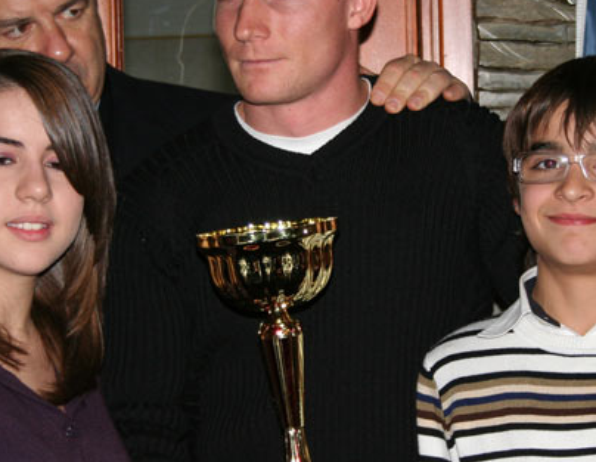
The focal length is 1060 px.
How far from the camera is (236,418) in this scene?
1.90m

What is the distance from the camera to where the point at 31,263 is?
1.74 meters

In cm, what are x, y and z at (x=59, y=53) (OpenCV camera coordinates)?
(-48, -35, 212)

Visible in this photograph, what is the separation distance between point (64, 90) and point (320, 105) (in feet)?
1.56

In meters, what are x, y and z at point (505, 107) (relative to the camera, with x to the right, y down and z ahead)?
(0.55, -0.33, 2.78)

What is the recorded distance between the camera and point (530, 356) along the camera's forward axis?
1776 millimetres

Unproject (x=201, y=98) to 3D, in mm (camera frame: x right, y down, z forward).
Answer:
(-226, -311, 2472)

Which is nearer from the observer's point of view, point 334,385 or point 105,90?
point 334,385

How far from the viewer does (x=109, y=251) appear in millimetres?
1971

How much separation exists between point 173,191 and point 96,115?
0.68ft

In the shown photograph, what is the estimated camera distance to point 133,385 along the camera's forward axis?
1.92 metres

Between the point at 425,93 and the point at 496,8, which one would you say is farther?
the point at 496,8

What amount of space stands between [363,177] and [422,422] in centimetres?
45

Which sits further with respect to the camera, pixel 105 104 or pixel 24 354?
pixel 105 104

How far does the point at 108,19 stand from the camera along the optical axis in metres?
2.87

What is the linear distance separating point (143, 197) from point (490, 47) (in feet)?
3.93

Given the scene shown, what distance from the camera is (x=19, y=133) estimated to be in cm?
175

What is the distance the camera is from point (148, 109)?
2381 mm

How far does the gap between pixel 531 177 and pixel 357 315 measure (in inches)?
15.3

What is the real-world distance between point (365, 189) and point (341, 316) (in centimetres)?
24

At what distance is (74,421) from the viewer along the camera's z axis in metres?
1.78
